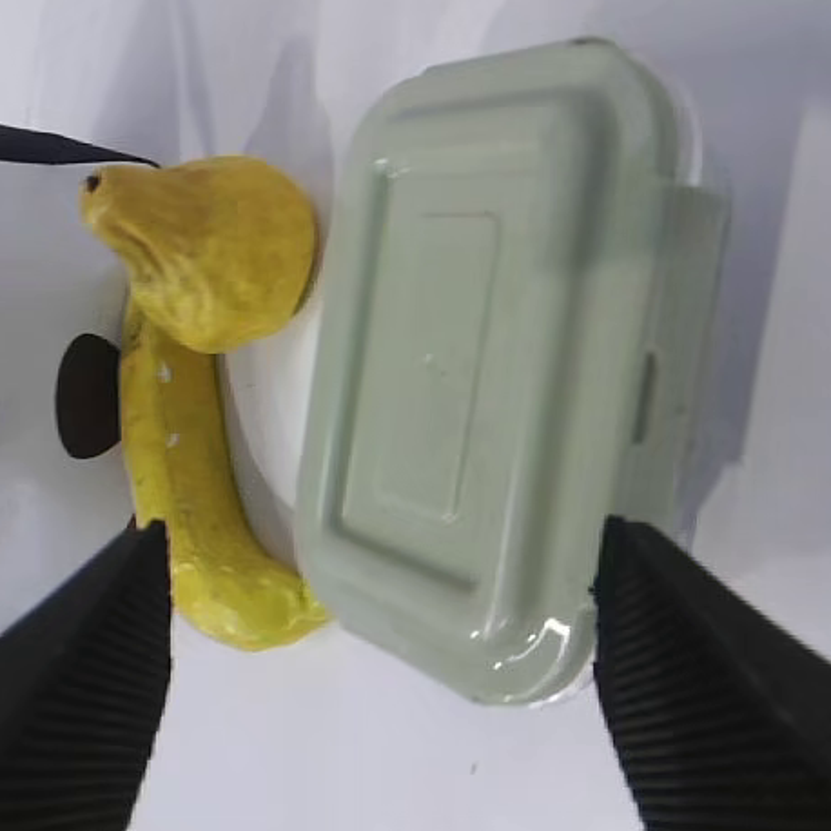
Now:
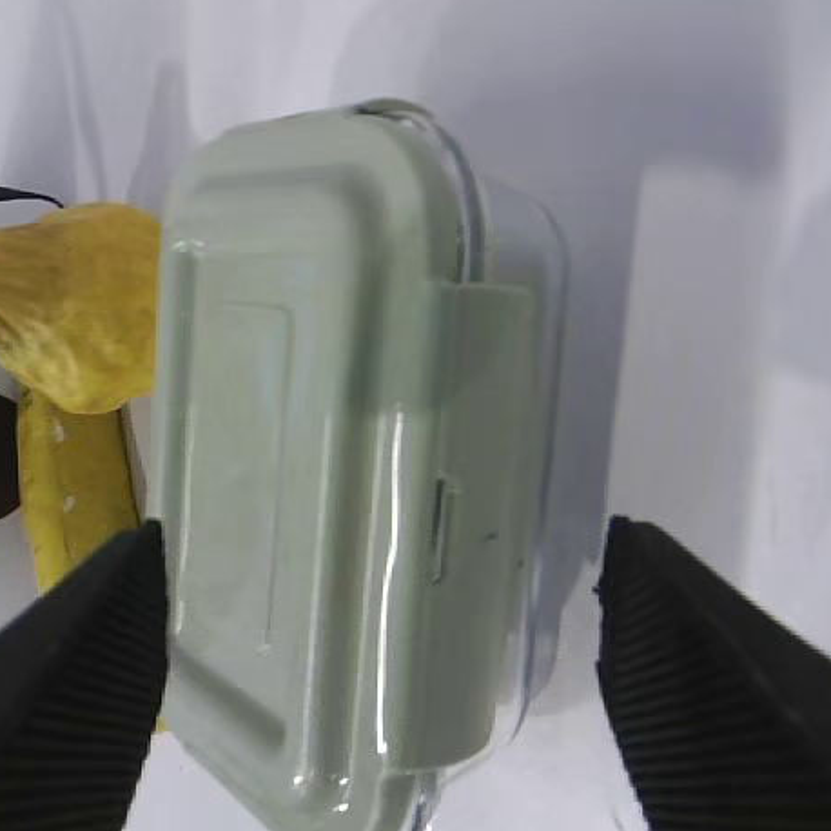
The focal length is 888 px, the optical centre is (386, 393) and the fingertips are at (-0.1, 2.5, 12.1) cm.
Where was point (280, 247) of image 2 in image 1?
[494, 160]
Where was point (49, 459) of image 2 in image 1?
[157, 398]
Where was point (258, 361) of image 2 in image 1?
[460, 262]
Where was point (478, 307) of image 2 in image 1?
[691, 205]
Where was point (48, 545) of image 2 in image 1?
[151, 477]
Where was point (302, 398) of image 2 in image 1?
[512, 288]
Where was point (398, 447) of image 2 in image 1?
[615, 322]
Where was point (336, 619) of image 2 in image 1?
[541, 475]
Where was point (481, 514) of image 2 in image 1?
[675, 390]
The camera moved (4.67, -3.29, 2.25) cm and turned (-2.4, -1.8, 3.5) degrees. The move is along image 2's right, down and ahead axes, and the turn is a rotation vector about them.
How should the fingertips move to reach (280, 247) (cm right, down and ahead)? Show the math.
In image 1: (494, 160)
Lens distortion: small
Without the rotation = (494, 160) rotated by (2.4, 1.8, -3.5) degrees = (508, 112)
Disparity in x = 508 − 280 = 228 px
Pixels from centre = 508 − 386 = 122 px
Depth = (focal length × move right − pixels from centre × move ahead) / disparity = (888 × 4.67 − 122 × 2.25) / 228 = (4146.96 − 274.5) / 228 = 3872.46 / 228 = 17.0 cm
Right of the camera = (x − centre x) × depth / focal length = (280 − 386) × 17.0 / 888 = -2.0 cm
Down from the camera = (y − centre y) × depth / focal length = (247 − 393) × 17.0 / 888 = -2.8 cm
Offset = (right, down, depth) − fingertips = (-2.0, -2.8, 17.0) − (-0.1, 2.5, 12.1) = (-1.9, -5.3, 4.9) cm
Is that point where the fingertips would close? no
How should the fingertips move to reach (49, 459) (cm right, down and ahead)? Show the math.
In image 1: (157, 398)
Lens distortion: small
Without the rotation = (157, 398) rotated by (2.4, 1.8, -3.5) degrees = (186, 374)
Disparity in x = 186 − 49 = 137 px
Pixels from centre = 186 − 386 = -200 px
Depth = (focal length × move right − pixels from centre × move ahead) / disparity = (888 × 4.67 − (-200) × 2.25) / 137 = (4146.96 − (-450)) / 137 = 4596.96 / 137 = 33.6 cm
Right of the camera = (x − centre x) × depth / focal length = (49 − 386) × 33.6 / 888 = -12.8 cm
Down from the camera = (y − centre y) × depth / focal length = (459 − 393) × 33.6 / 888 = 2.5 cm
Offset = (right, down, depth) − fingertips = (-12.8, 2.5, 33.6) − (-0.1, 2.5, 12.1) = (-12.7, 0.0, 21.5) cm
Is that point where the fingertips would close? no
